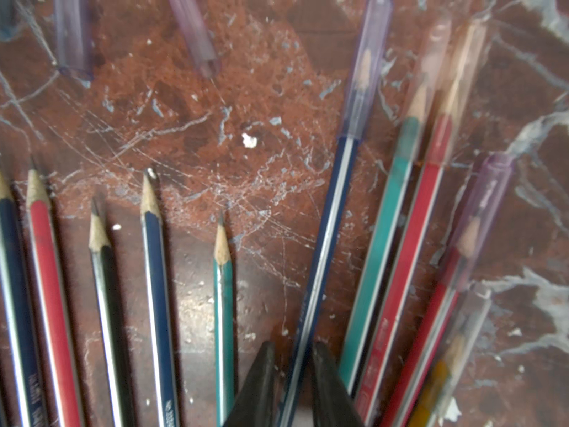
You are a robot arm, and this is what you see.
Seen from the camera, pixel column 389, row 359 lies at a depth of 95mm.
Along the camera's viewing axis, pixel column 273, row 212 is 96mm out.
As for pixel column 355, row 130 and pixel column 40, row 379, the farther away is pixel column 40, row 379.
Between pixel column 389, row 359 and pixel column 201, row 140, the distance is 111mm.
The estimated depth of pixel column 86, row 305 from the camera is 105mm.
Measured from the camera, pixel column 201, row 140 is 97mm away.
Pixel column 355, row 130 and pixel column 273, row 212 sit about 42mm from each other.
